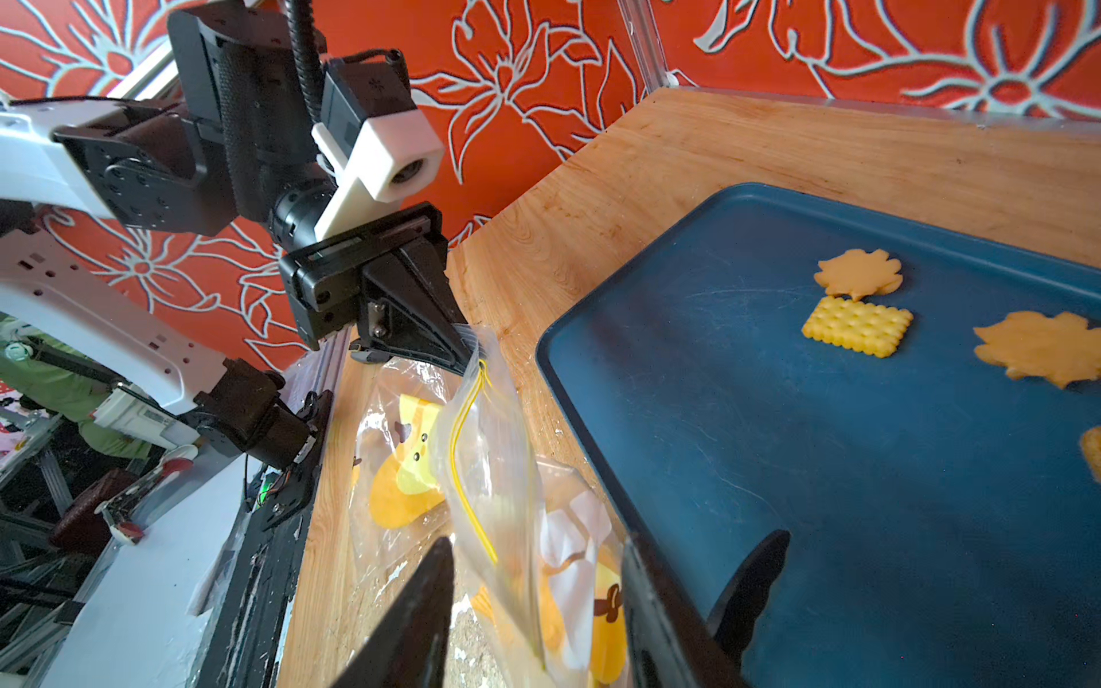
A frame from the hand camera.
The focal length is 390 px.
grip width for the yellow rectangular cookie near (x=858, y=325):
31 millimeters.
